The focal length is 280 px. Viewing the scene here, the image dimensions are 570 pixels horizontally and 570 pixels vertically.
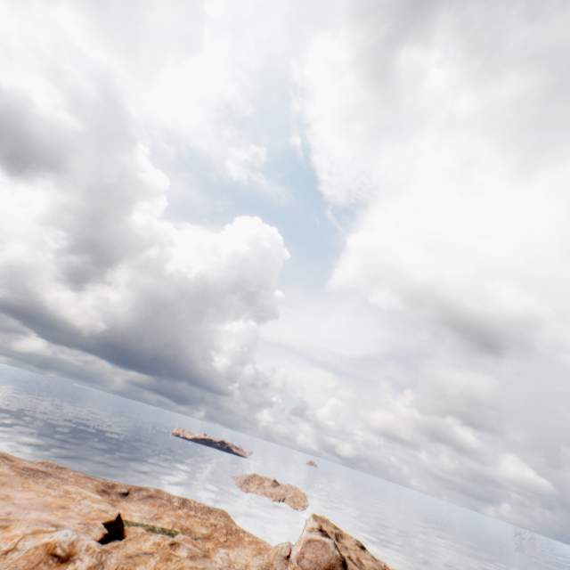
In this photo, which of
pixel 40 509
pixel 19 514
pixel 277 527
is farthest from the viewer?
pixel 277 527

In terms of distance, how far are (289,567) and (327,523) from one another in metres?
21.7

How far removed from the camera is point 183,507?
137ft

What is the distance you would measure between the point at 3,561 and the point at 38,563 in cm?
209

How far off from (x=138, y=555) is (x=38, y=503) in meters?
11.3

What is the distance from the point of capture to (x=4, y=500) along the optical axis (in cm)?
2311

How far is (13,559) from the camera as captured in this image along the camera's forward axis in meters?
17.3

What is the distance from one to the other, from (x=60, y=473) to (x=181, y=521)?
1629 cm

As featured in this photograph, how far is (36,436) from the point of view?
7956 centimetres

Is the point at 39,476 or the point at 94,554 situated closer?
the point at 94,554

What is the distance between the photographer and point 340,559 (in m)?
34.8

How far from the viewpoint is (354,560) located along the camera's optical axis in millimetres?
39562

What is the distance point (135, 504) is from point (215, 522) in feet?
39.0

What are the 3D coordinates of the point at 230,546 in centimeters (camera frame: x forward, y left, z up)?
(3781, 727, -3468)

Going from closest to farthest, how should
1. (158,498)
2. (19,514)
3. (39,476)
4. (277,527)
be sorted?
(19,514) < (39,476) < (158,498) < (277,527)

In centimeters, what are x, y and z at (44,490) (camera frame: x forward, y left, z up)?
(2730, 2307, -1966)

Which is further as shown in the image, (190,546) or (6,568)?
(190,546)

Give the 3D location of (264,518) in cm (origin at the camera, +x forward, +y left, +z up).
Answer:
(7319, 537, -6004)

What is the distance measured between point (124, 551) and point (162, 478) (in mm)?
70944

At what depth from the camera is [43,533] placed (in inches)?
817

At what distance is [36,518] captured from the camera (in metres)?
22.4

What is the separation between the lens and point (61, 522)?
23234mm

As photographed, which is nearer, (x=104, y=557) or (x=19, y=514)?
(x=104, y=557)
